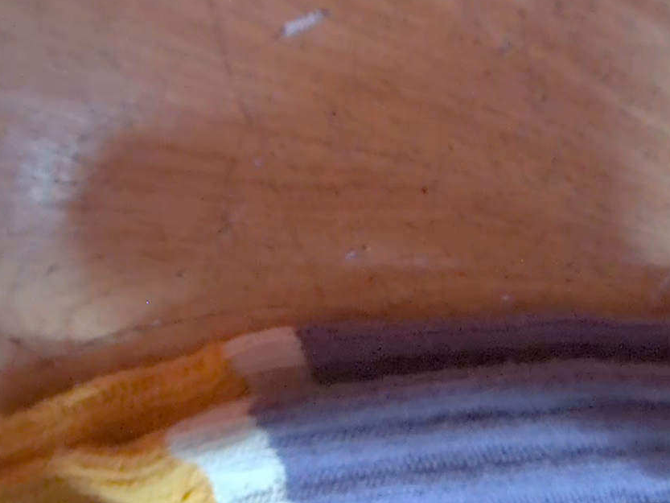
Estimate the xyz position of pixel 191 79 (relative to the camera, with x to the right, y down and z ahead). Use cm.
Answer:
(-1.8, -2.1, 7.3)

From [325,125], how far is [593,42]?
40 millimetres

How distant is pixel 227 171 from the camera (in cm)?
7.9

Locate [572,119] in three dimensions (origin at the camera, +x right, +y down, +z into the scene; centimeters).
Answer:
(3.6, -1.9, 7.7)

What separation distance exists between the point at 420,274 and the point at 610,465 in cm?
5.0

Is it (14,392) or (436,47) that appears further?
(14,392)

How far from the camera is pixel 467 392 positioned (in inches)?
3.48

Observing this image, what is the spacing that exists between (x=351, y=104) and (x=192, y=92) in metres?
0.02

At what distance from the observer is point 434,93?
75 millimetres

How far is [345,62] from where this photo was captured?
7.3 cm

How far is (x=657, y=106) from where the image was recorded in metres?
0.08

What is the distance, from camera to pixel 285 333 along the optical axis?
9.0 centimetres

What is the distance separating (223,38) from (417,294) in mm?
46

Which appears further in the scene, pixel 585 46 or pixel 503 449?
pixel 503 449

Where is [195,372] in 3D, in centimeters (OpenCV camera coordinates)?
(-2.1, 1.8, 9.1)

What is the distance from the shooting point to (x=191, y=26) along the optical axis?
0.231 feet

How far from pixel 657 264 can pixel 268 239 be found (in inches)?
2.65

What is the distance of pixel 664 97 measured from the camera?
0.247 ft

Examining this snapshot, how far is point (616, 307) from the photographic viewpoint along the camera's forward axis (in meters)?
0.09

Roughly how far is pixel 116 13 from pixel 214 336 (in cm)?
4.6
